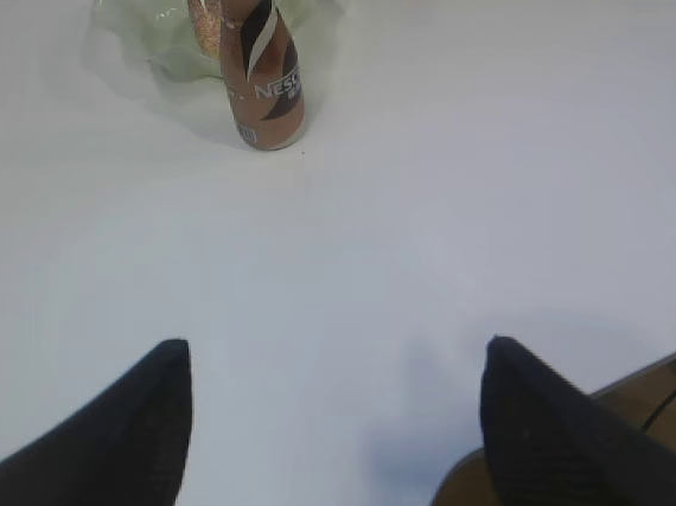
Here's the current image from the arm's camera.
* **L/R offset from the jaws to the coffee bottle:** left: 5 cm
* **gripper-frame vertical shift to the coffee bottle:** up: 4 cm
* **forward reach from fingertips to the coffee bottle:** 32 cm
